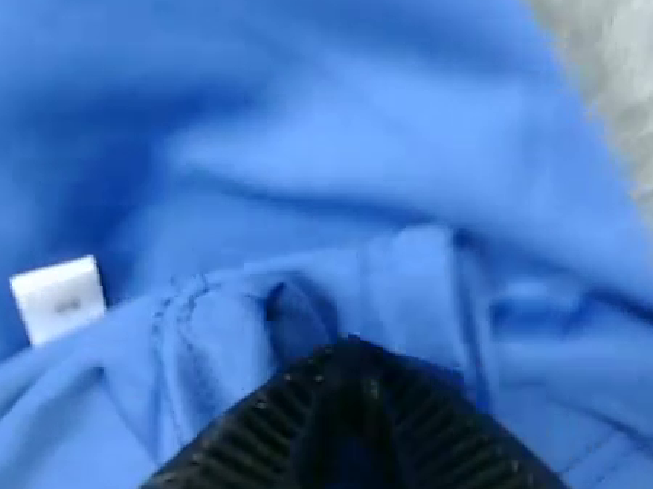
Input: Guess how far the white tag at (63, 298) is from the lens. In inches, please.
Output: 5.3 in
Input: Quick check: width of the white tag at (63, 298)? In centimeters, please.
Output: 1.8 cm
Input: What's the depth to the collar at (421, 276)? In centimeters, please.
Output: 12.8 cm
